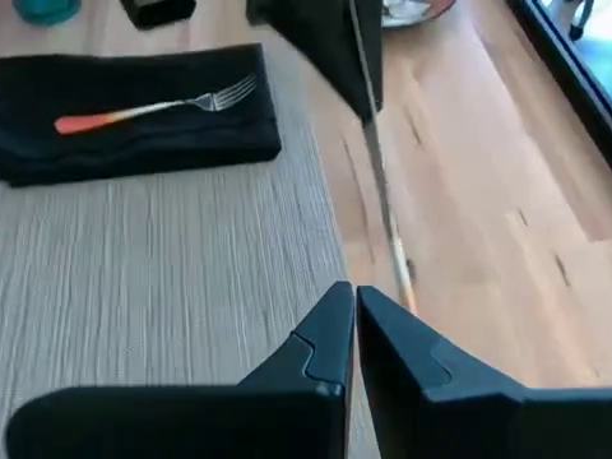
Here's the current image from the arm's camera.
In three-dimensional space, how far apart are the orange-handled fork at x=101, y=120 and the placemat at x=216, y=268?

6.7 inches.

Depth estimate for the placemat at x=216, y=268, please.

12.0 inches.

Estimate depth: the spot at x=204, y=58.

15.3 inches.

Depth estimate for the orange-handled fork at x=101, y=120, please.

14.0 inches.

